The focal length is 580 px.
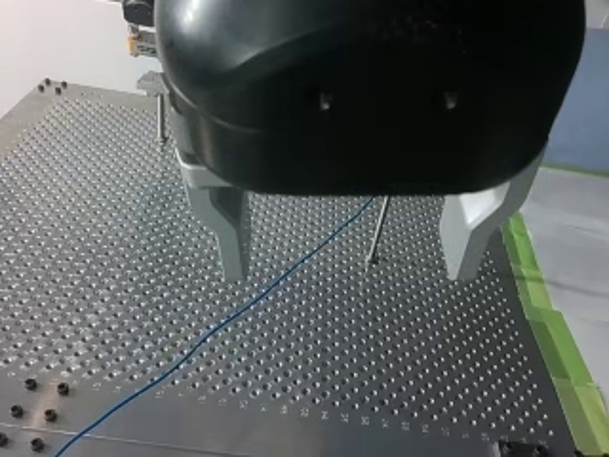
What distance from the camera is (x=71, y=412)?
517 mm

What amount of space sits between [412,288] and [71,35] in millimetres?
1187

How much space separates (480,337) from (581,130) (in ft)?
2.46

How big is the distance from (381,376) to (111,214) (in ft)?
1.36

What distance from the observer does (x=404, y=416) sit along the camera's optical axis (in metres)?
0.57

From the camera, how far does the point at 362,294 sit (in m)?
0.71

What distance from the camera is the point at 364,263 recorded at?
765mm

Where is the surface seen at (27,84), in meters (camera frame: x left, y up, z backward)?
(0.742, 0.385, -1.568)

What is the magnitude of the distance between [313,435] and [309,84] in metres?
0.50

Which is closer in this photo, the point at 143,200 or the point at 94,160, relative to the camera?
the point at 143,200

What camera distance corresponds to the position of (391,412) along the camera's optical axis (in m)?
0.57

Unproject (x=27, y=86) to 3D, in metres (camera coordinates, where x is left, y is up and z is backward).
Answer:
(0.743, 0.380, -1.571)

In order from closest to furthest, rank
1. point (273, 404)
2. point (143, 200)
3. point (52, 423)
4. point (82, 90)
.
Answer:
point (52, 423) → point (273, 404) → point (143, 200) → point (82, 90)

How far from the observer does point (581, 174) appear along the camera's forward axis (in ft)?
3.63

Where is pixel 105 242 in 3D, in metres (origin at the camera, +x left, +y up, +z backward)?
(0.247, -0.018, -0.719)

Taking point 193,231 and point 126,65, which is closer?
point 193,231

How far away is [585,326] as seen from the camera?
73.2cm

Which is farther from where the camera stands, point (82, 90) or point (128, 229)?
point (82, 90)

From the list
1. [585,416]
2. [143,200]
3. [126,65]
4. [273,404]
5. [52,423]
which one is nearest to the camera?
[52,423]

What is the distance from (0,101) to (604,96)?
1.53 meters

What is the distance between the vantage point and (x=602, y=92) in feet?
4.27

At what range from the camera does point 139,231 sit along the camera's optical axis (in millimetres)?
749

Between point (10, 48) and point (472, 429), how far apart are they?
4.852ft
